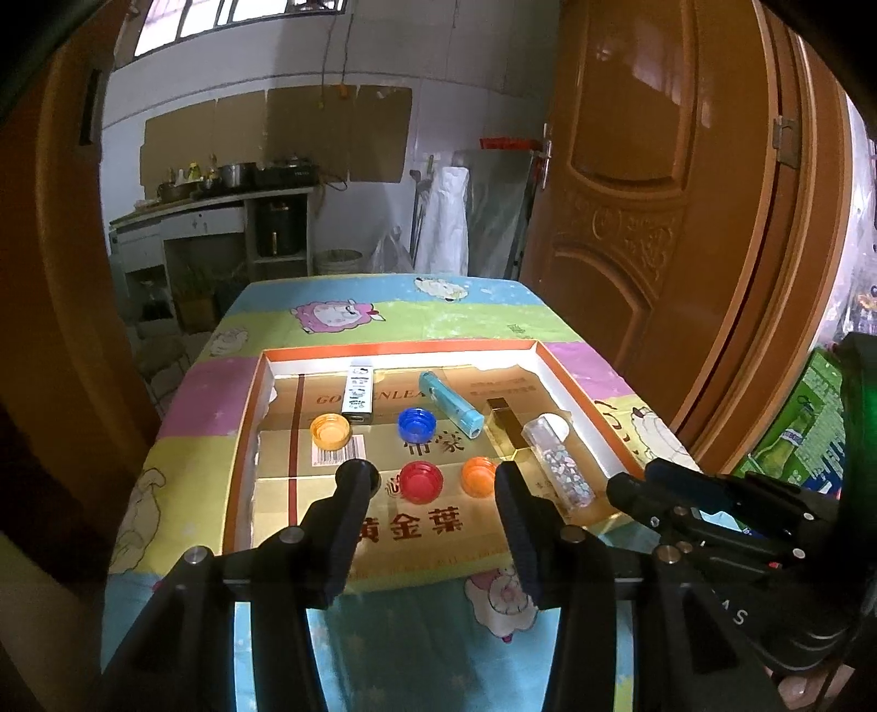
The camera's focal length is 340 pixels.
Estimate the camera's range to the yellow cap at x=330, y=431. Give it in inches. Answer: 9.8 in from the camera.
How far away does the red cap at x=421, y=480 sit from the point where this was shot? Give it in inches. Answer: Estimated at 8.9 in.
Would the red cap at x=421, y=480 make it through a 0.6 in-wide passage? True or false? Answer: false
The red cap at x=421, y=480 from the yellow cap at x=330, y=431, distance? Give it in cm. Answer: That's roughly 8.1 cm.
